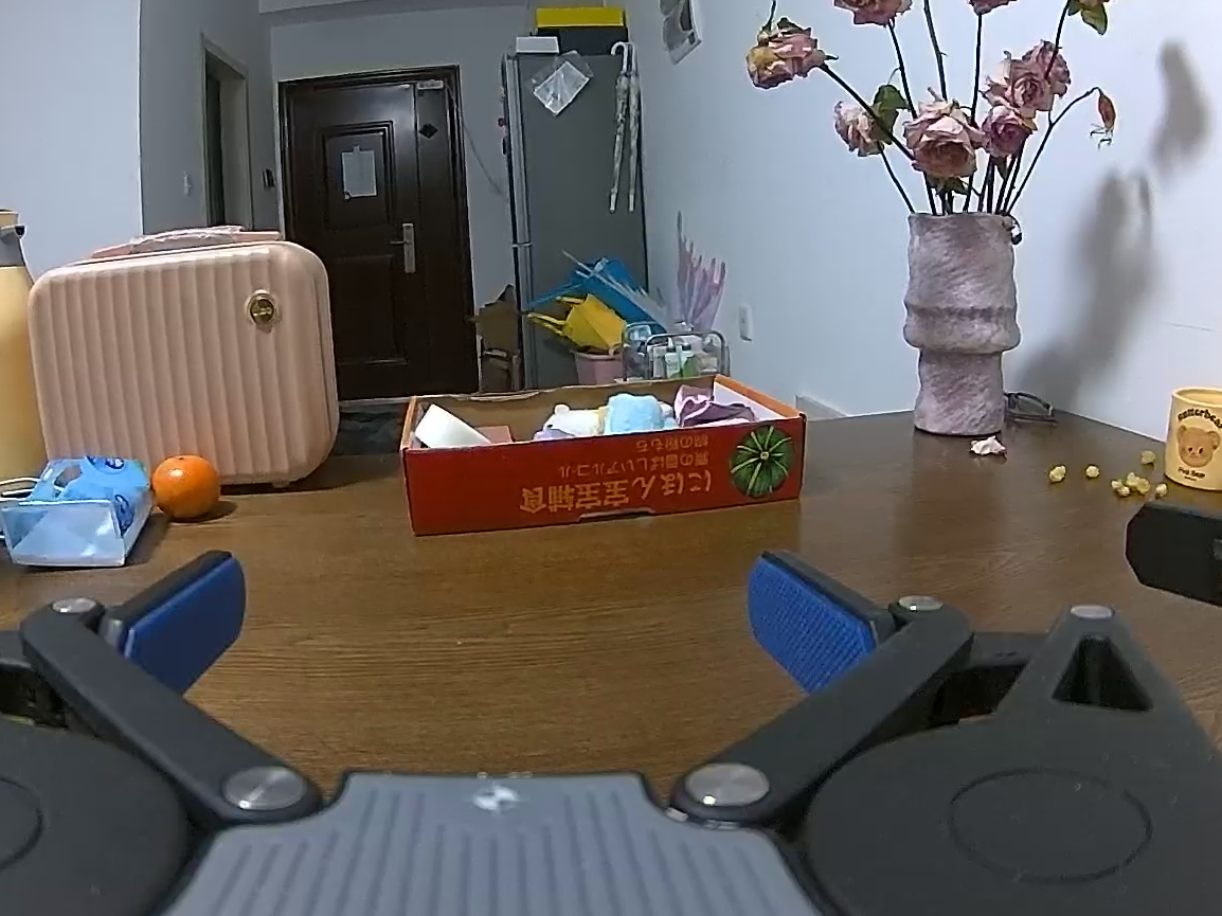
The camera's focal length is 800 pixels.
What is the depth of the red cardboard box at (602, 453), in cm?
64.7
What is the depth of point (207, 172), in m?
3.673
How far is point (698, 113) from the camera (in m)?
2.410
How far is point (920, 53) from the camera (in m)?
1.080
